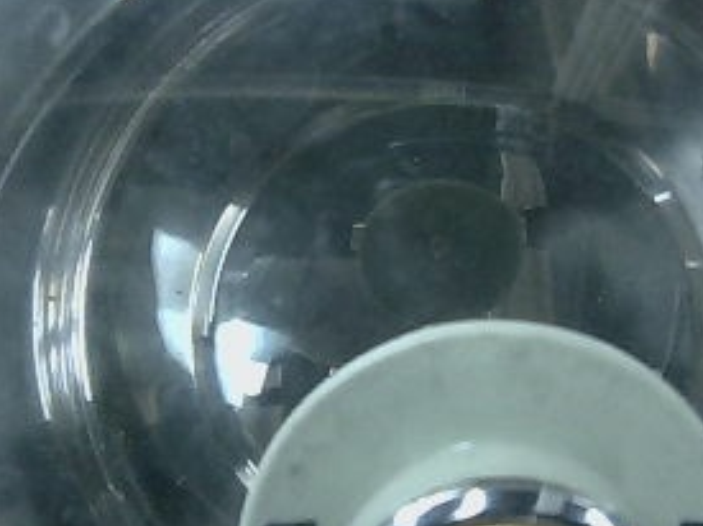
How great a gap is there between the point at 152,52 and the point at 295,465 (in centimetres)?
9.2

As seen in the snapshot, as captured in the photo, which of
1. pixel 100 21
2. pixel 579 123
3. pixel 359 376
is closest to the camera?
pixel 359 376

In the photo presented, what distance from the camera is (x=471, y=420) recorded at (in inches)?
6.80

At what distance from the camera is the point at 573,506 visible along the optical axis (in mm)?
152

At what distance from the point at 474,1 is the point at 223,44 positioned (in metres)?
0.049

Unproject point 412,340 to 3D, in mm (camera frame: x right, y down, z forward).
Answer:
(9, 12, 178)

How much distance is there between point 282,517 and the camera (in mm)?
174

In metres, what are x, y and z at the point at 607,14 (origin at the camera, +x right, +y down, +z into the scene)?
(0.049, -0.048, 0.231)

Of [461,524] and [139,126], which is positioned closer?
[461,524]

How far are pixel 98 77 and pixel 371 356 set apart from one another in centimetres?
8.4

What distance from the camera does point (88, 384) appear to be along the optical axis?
25.3cm

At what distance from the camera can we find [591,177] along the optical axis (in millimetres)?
242

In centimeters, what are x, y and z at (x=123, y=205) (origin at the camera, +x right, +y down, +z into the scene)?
(-4.6, -1.2, 24.7)

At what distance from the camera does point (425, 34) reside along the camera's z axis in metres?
0.237

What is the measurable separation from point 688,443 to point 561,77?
90 millimetres

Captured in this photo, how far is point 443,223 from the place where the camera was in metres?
0.249

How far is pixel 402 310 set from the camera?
0.252 meters

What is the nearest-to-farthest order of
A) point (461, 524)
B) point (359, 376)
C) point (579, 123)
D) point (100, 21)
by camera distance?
point (461, 524)
point (359, 376)
point (100, 21)
point (579, 123)

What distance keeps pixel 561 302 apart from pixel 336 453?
0.276 ft

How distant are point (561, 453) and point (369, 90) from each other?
0.099m

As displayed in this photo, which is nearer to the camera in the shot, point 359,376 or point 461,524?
point 461,524

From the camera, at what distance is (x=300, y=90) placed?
0.242 meters

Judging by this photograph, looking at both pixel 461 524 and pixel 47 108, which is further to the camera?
pixel 47 108
